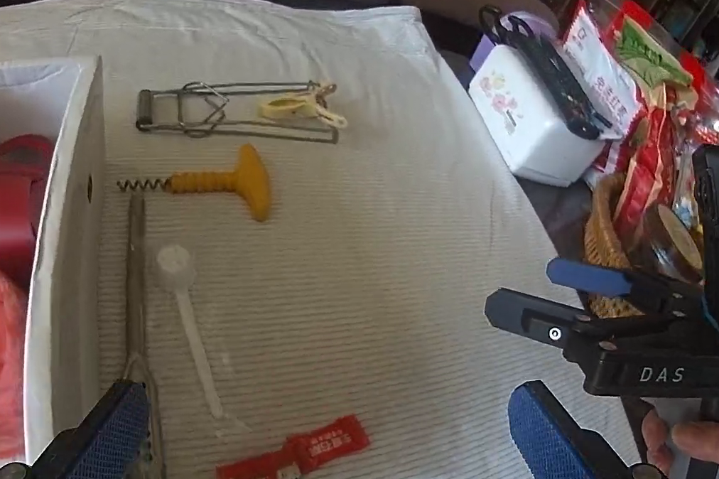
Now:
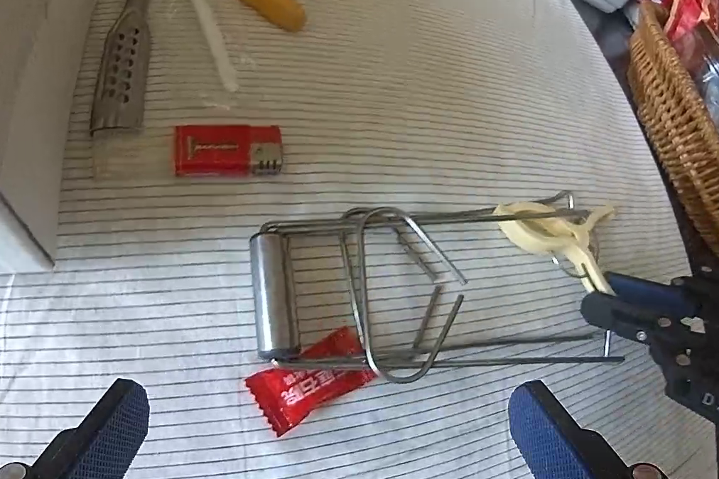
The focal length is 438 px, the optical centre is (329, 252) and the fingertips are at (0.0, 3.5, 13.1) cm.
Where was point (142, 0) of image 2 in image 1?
[141, 337]
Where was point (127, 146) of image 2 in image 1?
out of view
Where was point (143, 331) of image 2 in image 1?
out of view
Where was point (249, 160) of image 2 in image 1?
out of view
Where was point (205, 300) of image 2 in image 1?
out of view
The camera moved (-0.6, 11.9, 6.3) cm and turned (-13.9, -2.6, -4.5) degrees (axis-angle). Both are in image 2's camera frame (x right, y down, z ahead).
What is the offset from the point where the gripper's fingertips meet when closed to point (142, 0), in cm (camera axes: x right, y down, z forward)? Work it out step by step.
Match in image 1: (141, 337)
Lens distortion: too large to triangulate
Estimated depth ≈ 19.1 cm
Right of the camera ≈ -10.0 cm
Down from the camera ≈ -13.5 cm
From the fingertips = (right, down, depth) - fingertips = (-10.0, -13.5, 19.1) - (0.0, 3.5, 13.1) = (-10.0, -17.0, 6.0) cm
Would the fingertips close on that exact spot? no
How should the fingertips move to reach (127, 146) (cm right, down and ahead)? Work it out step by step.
Match in image 1: out of view, so can't triangulate
Estimated depth ≈ 17.0 cm
Right of the camera ≈ -8.7 cm
Down from the camera ≈ -4.5 cm
From the fingertips = (right, down, depth) - fingertips = (-8.7, -4.5, 17.0) - (0.0, 3.5, 13.1) = (-8.7, -8.0, 3.9) cm
Would the fingertips close on that exact spot? no
